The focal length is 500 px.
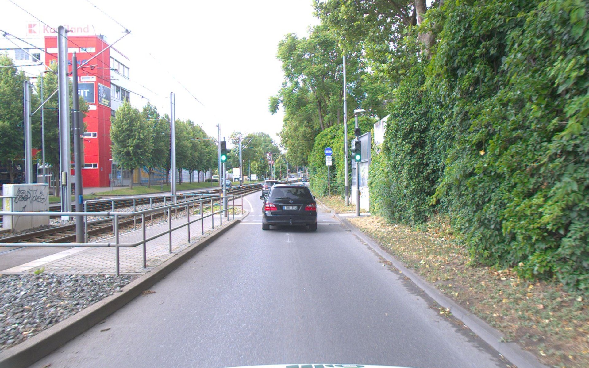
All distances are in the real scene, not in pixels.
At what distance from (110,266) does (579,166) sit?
7.02 metres

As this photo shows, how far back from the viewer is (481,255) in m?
7.66

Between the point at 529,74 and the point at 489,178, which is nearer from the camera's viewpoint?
the point at 529,74

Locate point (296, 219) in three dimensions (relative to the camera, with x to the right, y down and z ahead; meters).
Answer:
(-0.08, 1.09, 14.80)

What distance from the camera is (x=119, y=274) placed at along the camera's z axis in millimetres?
7396

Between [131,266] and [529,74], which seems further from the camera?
[131,266]

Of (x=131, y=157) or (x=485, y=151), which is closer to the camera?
(x=485, y=151)

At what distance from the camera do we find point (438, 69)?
7.69 metres

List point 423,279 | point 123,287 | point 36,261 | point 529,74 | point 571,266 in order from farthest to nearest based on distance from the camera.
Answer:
point 36,261, point 423,279, point 123,287, point 529,74, point 571,266

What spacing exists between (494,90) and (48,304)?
6366 mm

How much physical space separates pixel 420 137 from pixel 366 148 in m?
11.3

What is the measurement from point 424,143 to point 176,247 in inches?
284

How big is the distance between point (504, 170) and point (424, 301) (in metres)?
1.94

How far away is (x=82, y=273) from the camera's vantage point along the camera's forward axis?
7.58m

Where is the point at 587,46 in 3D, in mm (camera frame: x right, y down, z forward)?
(2465, -1097, 4232)

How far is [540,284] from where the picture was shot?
596 centimetres

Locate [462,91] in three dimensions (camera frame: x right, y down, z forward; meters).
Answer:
(2.51, -1.32, 7.62)

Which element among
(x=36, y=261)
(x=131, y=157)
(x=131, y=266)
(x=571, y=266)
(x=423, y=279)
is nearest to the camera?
(x=571, y=266)

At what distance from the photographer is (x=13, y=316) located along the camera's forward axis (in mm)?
5181

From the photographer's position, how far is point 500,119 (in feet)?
20.4

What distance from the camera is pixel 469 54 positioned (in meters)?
7.23

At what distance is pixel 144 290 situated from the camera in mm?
6824

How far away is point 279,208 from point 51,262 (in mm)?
7170
